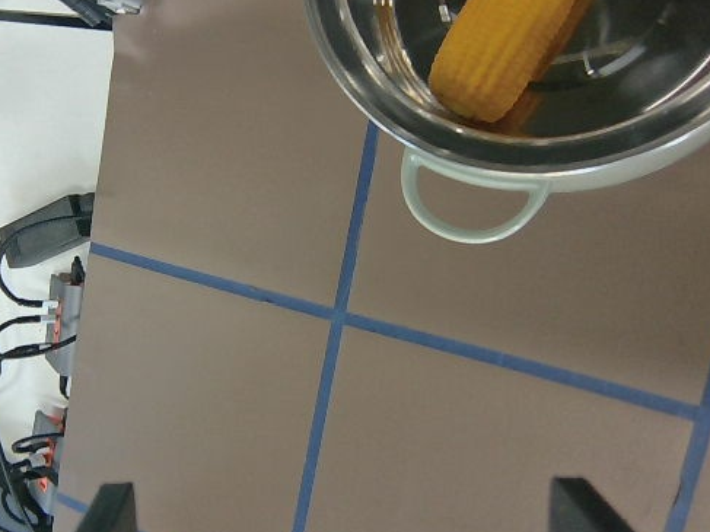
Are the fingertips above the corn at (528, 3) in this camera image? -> No.
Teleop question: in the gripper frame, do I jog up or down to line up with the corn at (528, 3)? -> You'd move up.
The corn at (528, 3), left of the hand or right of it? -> For the corn at (528, 3), it's right.
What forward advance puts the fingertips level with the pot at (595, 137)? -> The pot at (595, 137) is 15.2 cm ahead.
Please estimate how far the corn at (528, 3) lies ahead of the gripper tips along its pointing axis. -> About 20.5 cm.
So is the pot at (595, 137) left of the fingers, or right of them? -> Right, no doubt.
